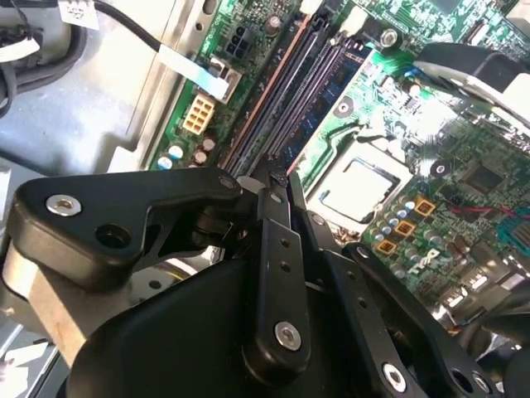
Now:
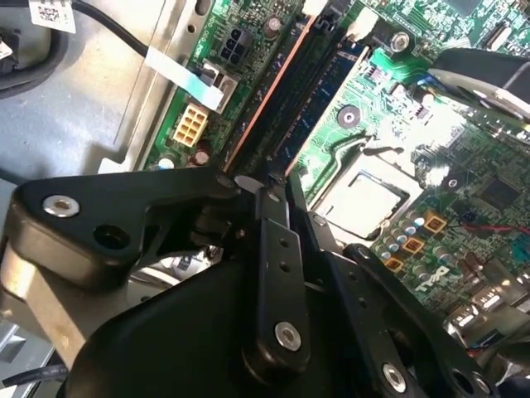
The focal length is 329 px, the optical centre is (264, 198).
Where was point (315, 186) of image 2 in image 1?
[312, 172]
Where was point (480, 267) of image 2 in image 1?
[468, 249]
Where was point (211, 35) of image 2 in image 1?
[217, 32]
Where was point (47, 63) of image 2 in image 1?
[67, 58]
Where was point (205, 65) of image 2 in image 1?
[212, 60]
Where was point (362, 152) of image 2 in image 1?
[355, 139]
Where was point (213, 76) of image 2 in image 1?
[219, 69]
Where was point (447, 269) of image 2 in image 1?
[437, 252]
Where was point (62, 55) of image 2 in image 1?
[81, 50]
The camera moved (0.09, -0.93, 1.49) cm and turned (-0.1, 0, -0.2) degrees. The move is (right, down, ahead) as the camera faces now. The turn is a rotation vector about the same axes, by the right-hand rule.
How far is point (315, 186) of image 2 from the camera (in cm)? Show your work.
Match in image 1: (312, 172)
Lens distortion: small
Without the rotation = (312, 172) rotated by (0.1, 0, 0.2) degrees = (312, 172)
Shift in y = 172 - 186 = -14 px
Pixels from centre = 172 - 198 = -26 px
Depth = (focal length · move down - pixels from centre · move ahead) / shift = (329 · (-0.93) - (-26) · 1.49) / (-14) = (-305.97 - (-38.74)) / (-14) = -267.23 / (-14) = 19.1 cm
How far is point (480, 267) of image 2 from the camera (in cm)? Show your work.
Match in image 1: (468, 249)
Lens distortion: small
Without the rotation = (468, 249) rotated by (0.1, 0, 0.2) degrees = (468, 249)
Shift in y = 249 - 267 = -18 px
Pixels from centre = 249 - 198 = 51 px
Depth = (focal length · move down - pixels from centre · move ahead) / shift = (329 · (-0.93) - 51 · 1.49) / (-18) = (-305.97 - 75.99) / (-18) = -381.96 / (-18) = 21.2 cm
